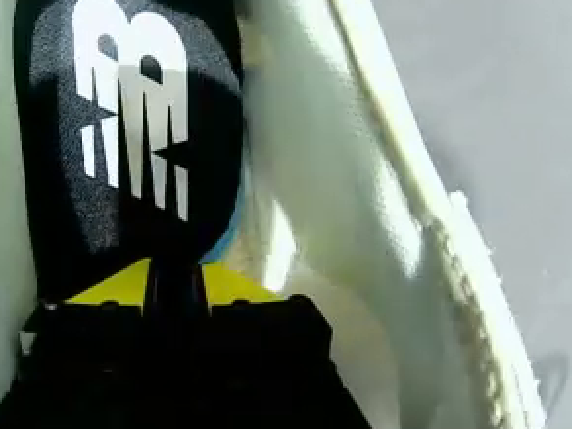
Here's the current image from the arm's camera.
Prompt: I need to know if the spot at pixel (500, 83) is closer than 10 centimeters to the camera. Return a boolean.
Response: False

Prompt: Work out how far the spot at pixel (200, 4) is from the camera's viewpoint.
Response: ~9.2 centimeters.

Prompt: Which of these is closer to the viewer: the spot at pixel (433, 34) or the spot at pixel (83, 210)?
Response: The spot at pixel (83, 210).

